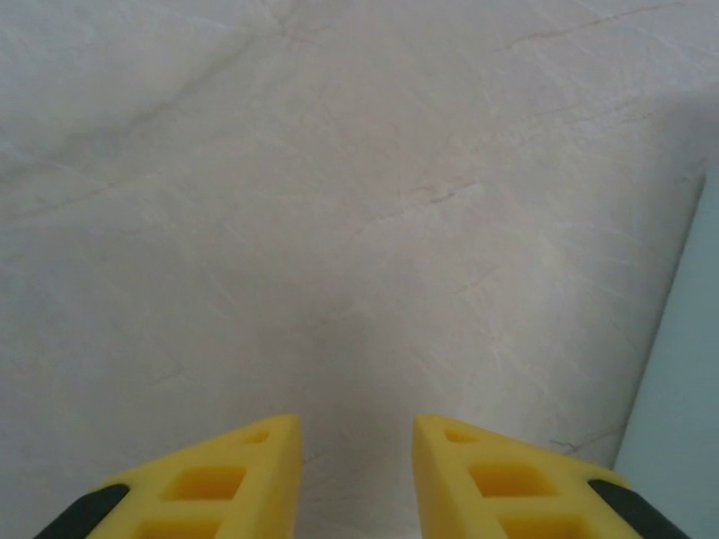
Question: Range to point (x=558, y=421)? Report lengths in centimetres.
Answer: 12.3

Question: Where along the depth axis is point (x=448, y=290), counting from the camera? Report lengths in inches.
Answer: 5.0

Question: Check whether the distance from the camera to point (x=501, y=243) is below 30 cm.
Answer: Yes.

